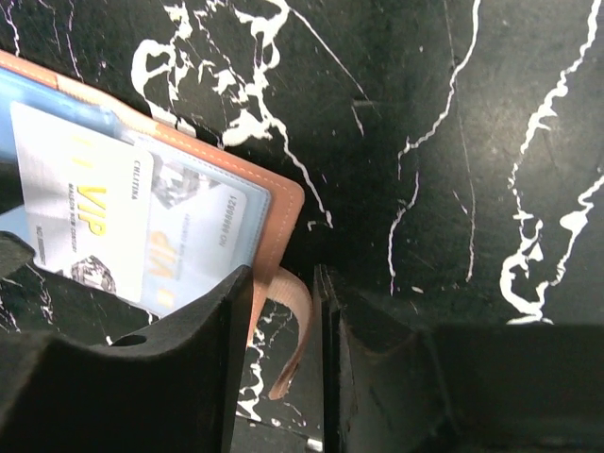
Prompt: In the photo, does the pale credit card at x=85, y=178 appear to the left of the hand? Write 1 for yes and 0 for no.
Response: 1

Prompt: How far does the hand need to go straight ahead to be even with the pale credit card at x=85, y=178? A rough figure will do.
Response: Approximately 3 cm

